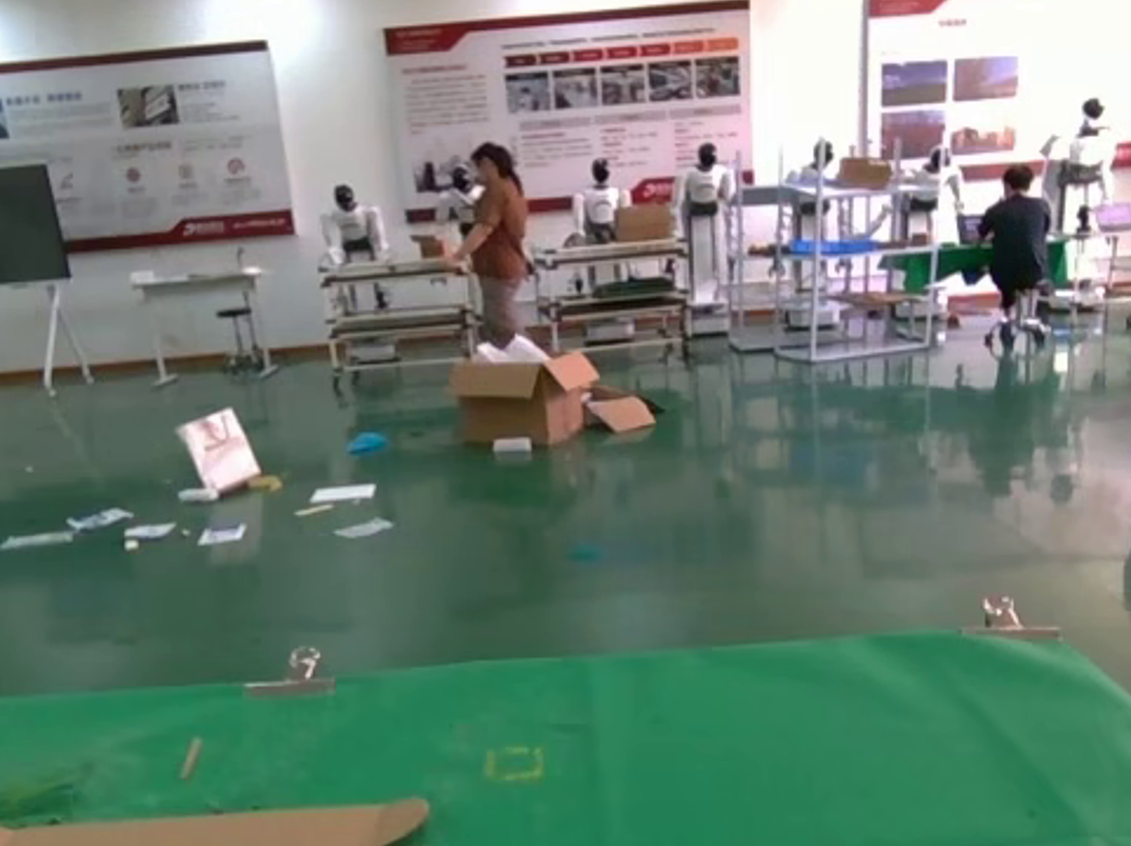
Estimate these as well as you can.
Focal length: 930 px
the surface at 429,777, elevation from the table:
0.0 in.
